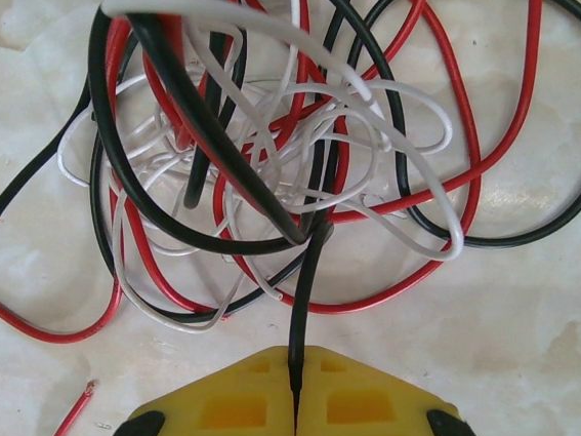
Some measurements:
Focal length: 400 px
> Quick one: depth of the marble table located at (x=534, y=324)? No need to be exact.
Around 133 mm
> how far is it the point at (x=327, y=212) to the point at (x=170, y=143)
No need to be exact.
Around 59 mm
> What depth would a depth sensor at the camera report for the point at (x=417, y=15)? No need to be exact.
Around 123 mm
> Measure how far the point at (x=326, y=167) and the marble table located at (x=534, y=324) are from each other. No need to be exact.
Around 86 mm
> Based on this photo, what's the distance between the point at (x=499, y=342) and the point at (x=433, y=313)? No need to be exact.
Around 24 mm
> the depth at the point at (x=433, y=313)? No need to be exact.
Around 136 mm
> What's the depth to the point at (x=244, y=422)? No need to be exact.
Around 71 mm
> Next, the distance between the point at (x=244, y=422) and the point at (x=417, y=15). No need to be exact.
Around 121 mm
